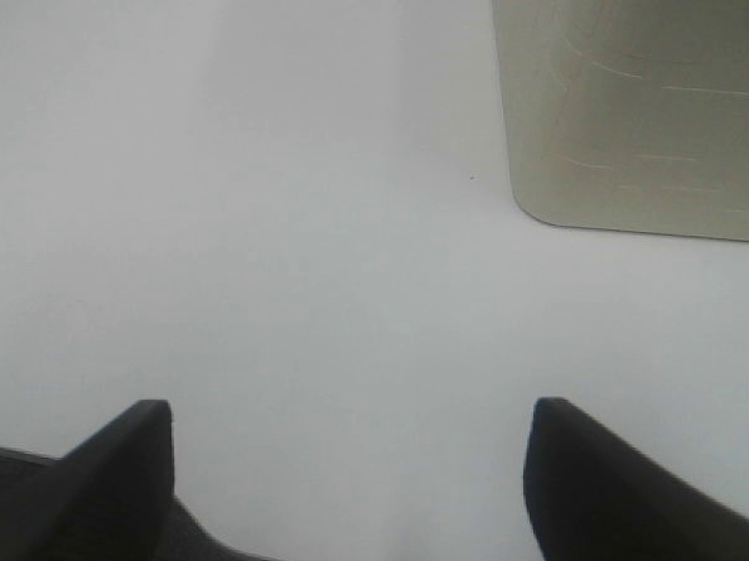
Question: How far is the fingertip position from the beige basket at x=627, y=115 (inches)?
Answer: 10.9 inches.

